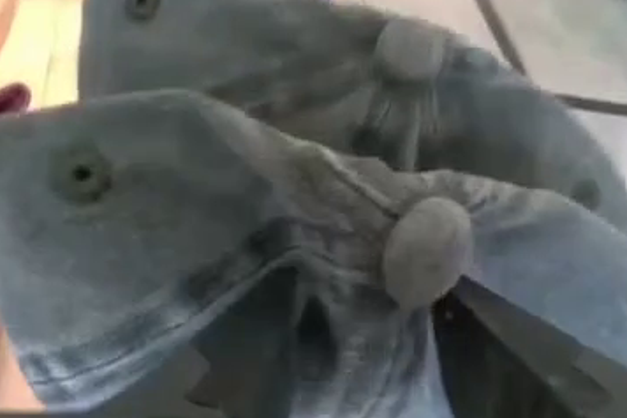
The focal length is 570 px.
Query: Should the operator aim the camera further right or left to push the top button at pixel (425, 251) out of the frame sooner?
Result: left
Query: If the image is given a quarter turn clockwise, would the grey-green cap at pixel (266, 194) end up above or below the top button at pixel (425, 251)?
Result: above
